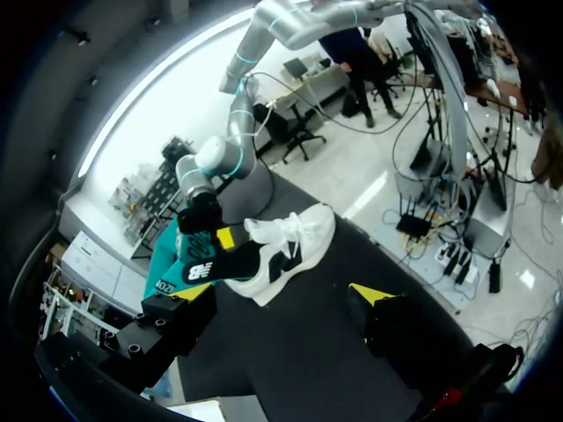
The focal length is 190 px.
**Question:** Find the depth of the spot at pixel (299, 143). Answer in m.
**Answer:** It's 2.38 meters away.

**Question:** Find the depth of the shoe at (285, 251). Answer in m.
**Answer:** It's 0.38 meters away.

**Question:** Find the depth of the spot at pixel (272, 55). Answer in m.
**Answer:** It's 2.47 meters away.

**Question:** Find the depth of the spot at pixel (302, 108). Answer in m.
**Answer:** It's 3.13 meters away.

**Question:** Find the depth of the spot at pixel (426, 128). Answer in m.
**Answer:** It's 1.37 meters away.

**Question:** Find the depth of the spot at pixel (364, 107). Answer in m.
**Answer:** It's 1.85 meters away.

